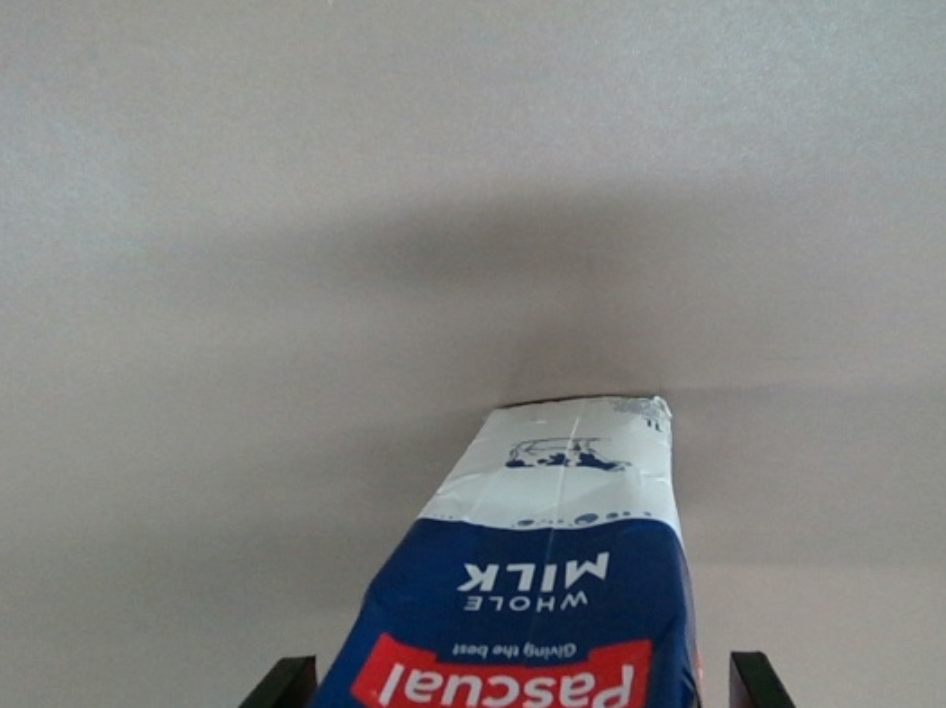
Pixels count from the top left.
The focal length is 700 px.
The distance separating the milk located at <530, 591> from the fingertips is 1.9 centimetres.
